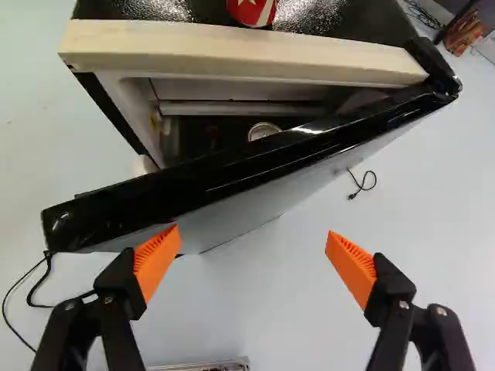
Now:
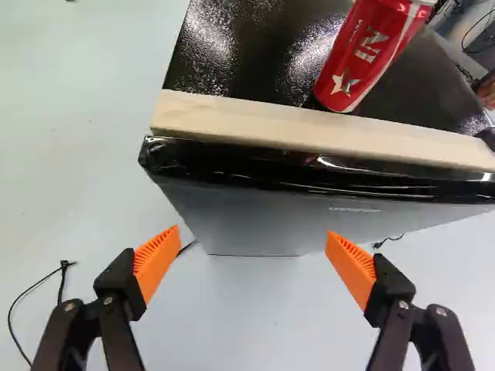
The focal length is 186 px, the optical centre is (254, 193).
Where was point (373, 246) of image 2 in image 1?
[348, 197]
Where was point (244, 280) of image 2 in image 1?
[228, 243]
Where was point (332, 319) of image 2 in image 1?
[314, 266]
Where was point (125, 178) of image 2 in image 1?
[91, 160]
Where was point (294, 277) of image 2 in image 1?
[276, 234]
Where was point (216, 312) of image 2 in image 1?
[204, 274]
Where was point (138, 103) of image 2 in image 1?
hidden
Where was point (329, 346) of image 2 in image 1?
[313, 289]
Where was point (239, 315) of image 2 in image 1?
[227, 274]
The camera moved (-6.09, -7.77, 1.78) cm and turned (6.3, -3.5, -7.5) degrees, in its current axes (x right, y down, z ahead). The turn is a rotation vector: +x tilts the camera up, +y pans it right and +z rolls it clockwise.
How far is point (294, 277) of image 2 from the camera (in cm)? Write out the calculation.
In image 1: (276, 234)
Lens distortion: small
Corrected for the turn = (276, 234) rotated by (-6.3, 3.5, 7.5) degrees = (281, 260)
Shift in y = 260 - 277 = -17 px
Pixels from centre = 260 - 193 = 67 px
Depth = (focal length · move down - pixels from centre · move ahead) / shift = (186 · (-7.77) - 67 · 1.78) / (-17) = (-1445.22 - 119.26) / (-17) = -1564.48 / (-17) = 92.0 cm
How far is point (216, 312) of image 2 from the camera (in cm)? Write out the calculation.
In image 1: (204, 274)
Lens distortion: small
Corrected for the turn = (204, 274) rotated by (-6.3, 3.5, 7.5) degrees = (202, 291)
Shift in y = 291 - 312 = -21 px
Pixels from centre = 291 - 193 = 98 px
Depth = (focal length · move down - pixels from centre · move ahead) / shift = (186 · (-7.77) - 98 · 1.78) / (-21) = (-1445.22 - 174.44) / (-21) = -1619.66 / (-21) = 77.1 cm
